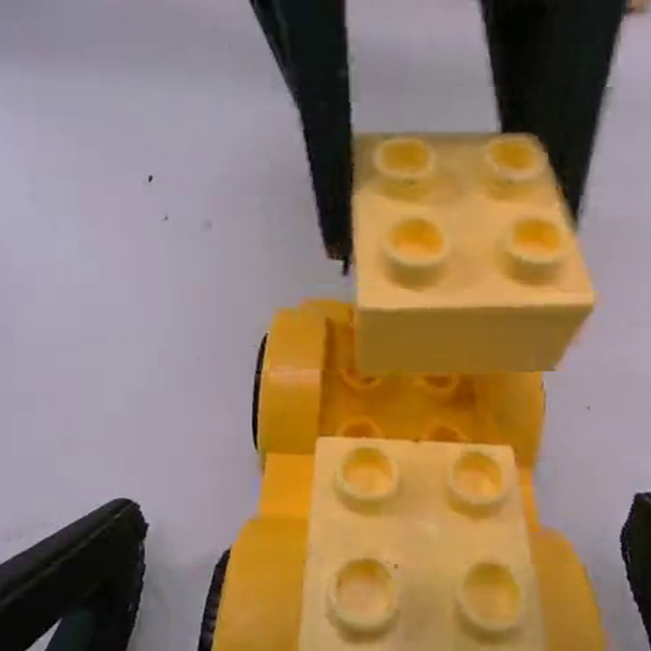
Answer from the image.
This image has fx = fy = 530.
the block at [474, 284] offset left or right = 11 mm to the right
